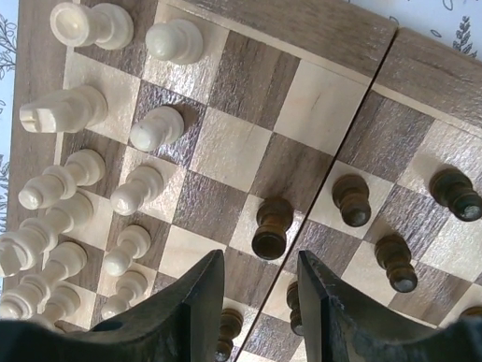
The arm must reach the dark pawn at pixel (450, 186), starting from the pale cream chessmen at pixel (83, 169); which direction across the image is that, left or right? -> Right.
If a sheet were pulled sideways across the picture so it covered the dark pawn before the pale cream chessmen, which side would it come from, left or right? -> Right.
The taller dark chessman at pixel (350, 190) never gets reached by a sideways scan starting at the image centre if the scan goes which way, right or left? -> Left.
